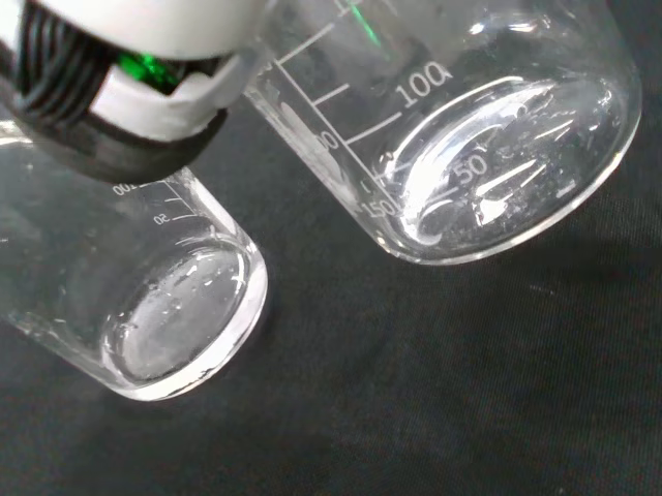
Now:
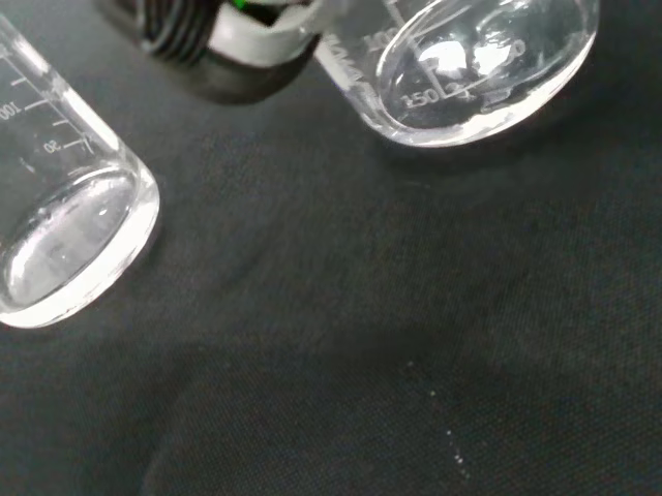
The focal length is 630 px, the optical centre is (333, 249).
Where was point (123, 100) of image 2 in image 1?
[211, 158]
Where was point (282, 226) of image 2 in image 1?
[402, 319]
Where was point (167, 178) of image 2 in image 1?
[270, 251]
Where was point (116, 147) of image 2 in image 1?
[227, 224]
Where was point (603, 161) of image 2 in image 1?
out of view
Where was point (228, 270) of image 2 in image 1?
[349, 360]
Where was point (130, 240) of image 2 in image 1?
[244, 318]
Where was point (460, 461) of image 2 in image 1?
out of view
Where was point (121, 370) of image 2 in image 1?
[251, 458]
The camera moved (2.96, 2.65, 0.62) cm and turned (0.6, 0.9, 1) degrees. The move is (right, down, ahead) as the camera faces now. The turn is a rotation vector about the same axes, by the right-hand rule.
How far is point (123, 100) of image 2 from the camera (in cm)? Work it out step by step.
In image 1: (211, 158)
Lens distortion: small
Corrected for the turn = (211, 158) rotated by (-0.6, -0.9, -1) degrees = (199, 167)
Shift in x = 199 - 123 = 76 px
Pixels from centre = 199 - 333 = -134 px
Depth = (focal length * move right - pixels from centre * move ahead) / shift = (630 * 2.96 - (-134) * 0.62) / 76 = (1864.8 - (-83.08)) / 76 = 1947.88 / 76 = 25.6 cm
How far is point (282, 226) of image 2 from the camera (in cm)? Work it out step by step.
In image 1: (402, 319)
Lens distortion: small
Corrected for the turn = (402, 319) rotated by (-0.6, -0.9, -1) degrees = (393, 324)
Shift in x = 393 - 282 = 111 px
Pixels from centre = 393 - 333 = 60 px
Depth = (focal length * move right - pixels from centre * move ahead) / shift = (630 * 2.96 - 60 * 0.62) / 111 = (1864.8 - 37.2) / 111 = 1827.6 / 111 = 16.5 cm
